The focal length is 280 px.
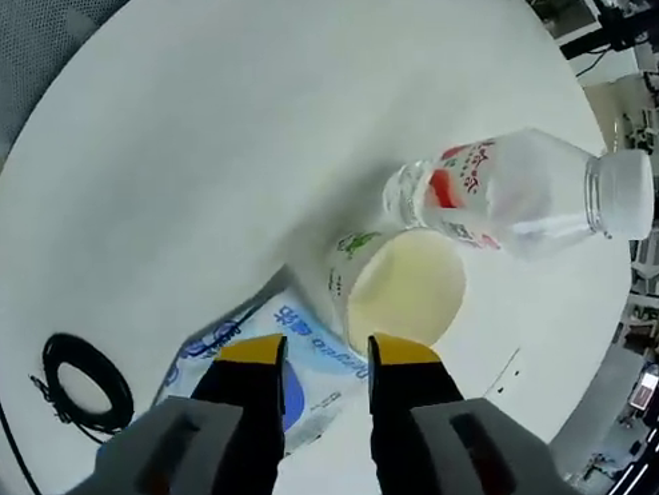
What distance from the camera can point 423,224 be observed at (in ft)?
0.521

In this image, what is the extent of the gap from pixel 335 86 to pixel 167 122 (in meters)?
0.127

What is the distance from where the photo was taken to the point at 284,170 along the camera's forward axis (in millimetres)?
187

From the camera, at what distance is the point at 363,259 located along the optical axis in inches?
5.31

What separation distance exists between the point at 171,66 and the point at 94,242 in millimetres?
144

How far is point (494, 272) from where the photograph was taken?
0.834 ft

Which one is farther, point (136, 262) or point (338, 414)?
point (338, 414)

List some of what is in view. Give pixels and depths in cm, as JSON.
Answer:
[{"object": "paper cup", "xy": [403, 286], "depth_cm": 13.7}]

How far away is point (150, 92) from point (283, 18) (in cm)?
12.0

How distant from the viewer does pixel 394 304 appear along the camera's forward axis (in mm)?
138

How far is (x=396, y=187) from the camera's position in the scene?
188mm

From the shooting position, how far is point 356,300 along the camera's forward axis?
13.2cm

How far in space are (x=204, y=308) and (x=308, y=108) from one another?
6.40 inches

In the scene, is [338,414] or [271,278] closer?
[271,278]

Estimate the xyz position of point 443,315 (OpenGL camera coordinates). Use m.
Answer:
(0.060, -0.037, -0.139)

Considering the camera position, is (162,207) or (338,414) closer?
(162,207)

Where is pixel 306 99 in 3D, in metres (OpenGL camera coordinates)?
(-0.017, 0.106, -0.183)

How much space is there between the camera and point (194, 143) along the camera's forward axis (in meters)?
0.167
